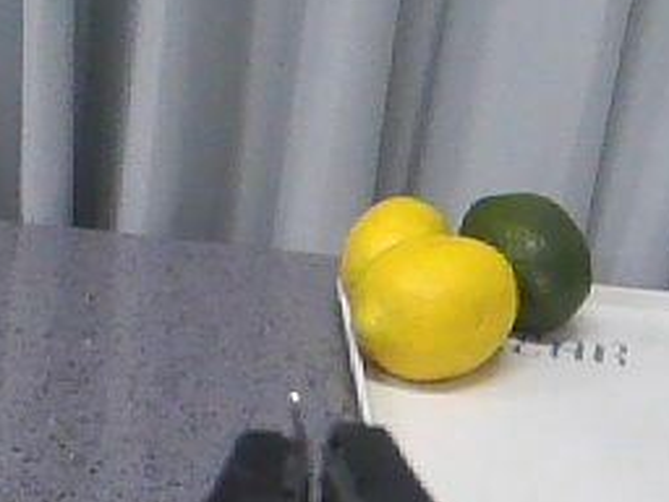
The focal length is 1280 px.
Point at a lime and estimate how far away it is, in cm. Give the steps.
Location: (531, 231)
Opposite edges: (499, 194), (571, 318)
Apparent size = √((571 − 499)² + (318 − 194)²) = 143 px
Real size ≈ 7.2 cm
Depth = focal length × real size / apparent size = 1280 × 7.2 / 143 = 64.4 cm
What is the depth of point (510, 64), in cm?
72.5
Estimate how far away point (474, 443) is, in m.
0.518
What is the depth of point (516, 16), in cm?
71.8
